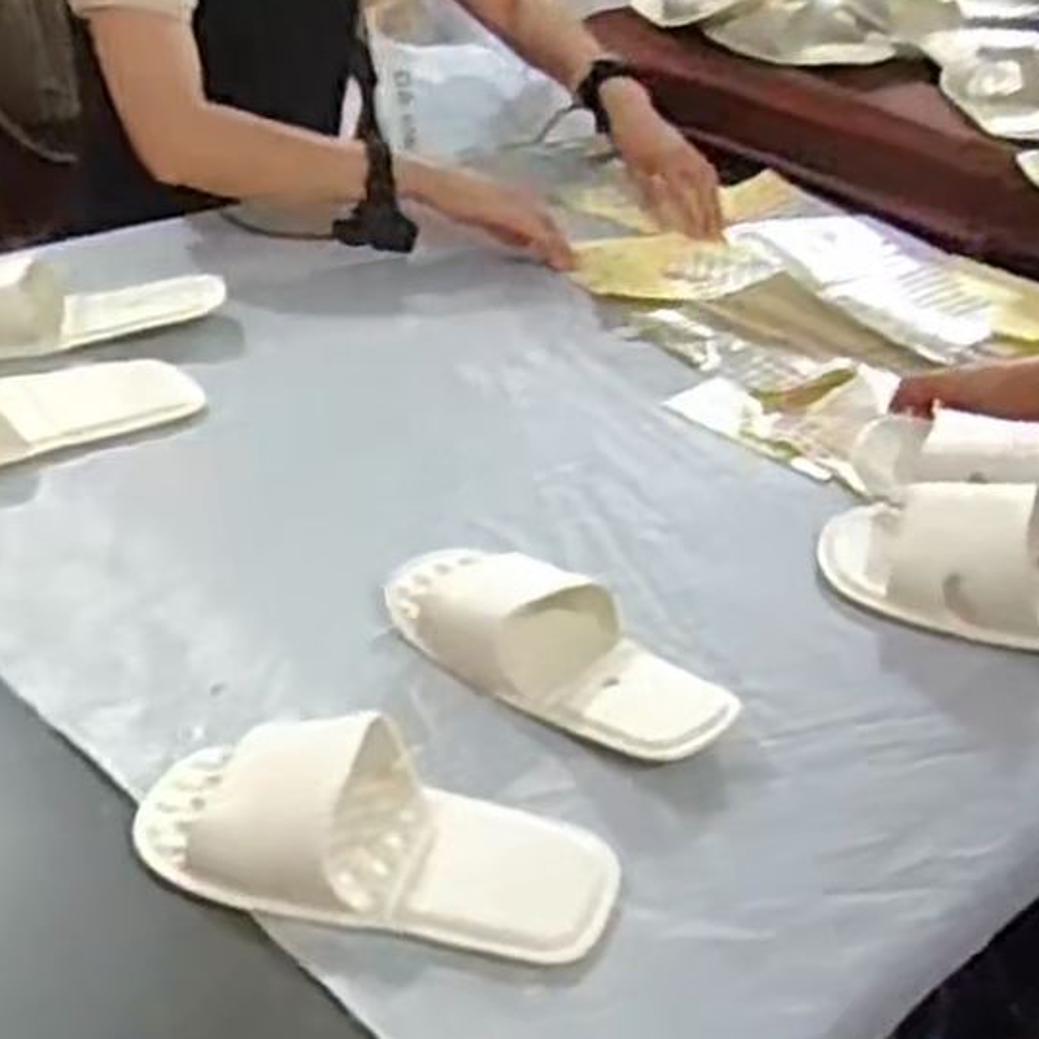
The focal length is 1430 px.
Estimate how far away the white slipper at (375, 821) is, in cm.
68.4
